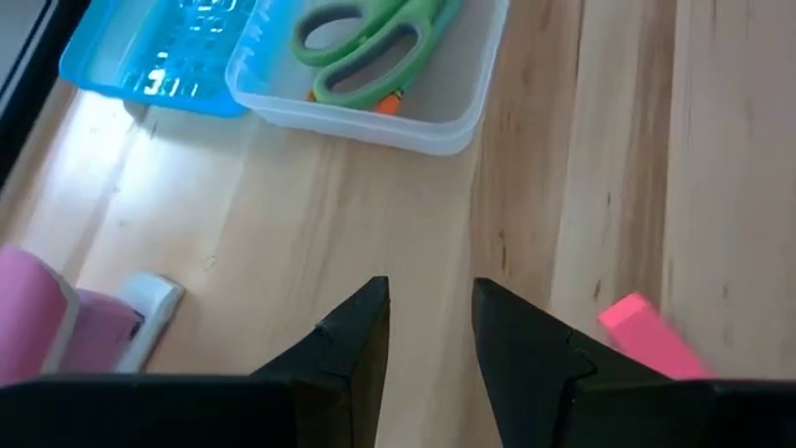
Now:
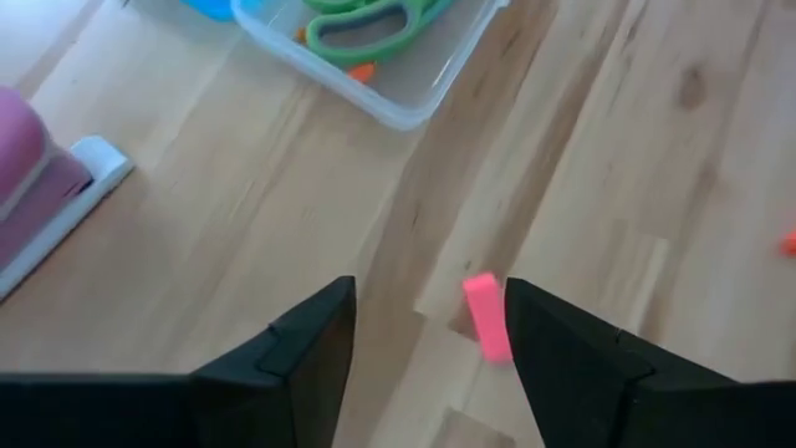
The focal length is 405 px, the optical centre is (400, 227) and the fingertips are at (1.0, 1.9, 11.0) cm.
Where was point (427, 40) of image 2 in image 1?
[449, 46]
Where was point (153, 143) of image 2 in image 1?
[197, 261]
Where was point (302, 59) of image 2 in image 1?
[319, 114]
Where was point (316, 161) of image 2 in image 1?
[366, 222]
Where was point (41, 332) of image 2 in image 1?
out of view
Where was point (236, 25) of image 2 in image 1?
[249, 113]
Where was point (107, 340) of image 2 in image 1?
out of view
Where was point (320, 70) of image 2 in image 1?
[341, 119]
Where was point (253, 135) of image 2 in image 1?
[291, 218]
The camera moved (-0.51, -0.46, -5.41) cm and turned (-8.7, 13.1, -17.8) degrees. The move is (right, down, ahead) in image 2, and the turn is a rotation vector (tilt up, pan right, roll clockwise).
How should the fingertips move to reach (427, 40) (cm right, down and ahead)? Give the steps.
Same point in image 1: (449, 46)
Lens distortion: small
With the camera's turn undone = (449, 46) rotated by (8.7, -13.1, 17.8) degrees = (424, -17)
Parallax in y = -17 - 40 = -57 px
Pixels from centre = -17 - 227 = -244 px
Depth = (focal length · move down - pixels from centre · move ahead) / parallax = (405 · (-0.46) - (-244) · (-5.41)) / (-57) = (-186.3 - 1320.04) / (-57) = -1506.34 / (-57) = 26.4 cm
Right of the camera ≈ 1.8 cm
Down from the camera ≈ -12.4 cm
From the fingertips = (right, down, depth) - fingertips = (1.8, -12.4, 26.4) - (1.0, 1.9, 11.0) = (0.8, -14.3, 15.4) cm
If I closed now, would that point be between the fingertips? no
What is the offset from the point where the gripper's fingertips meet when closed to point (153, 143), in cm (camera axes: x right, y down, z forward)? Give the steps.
Same point in image 1: (197, 261)
Lens distortion: small
With the camera's turn undone = (197, 261) rotated by (8.7, -13.1, 17.8) degrees = (71, 110)
Parallax in x = 71 - 153 = -82 px
Pixels from centre = 71 - 400 = -329 px
Depth = (focal length · move right - pixels from centre · move ahead) / parallax = (405 · (-0.51) - (-329) · (-5.41)) / (-82) = (-206.55 - 1779.89) / (-82) = -1986.44 / (-82) = 24.2 cm
Right of the camera ≈ -14.9 cm
Down from the camera ≈ -5.1 cm
From the fingertips = (right, down, depth) - fingertips = (-14.9, -5.1, 24.2) - (1.0, 1.9, 11.0) = (-15.9, -7.0, 13.2) cm
If I closed now, would that point be between the fingertips? no
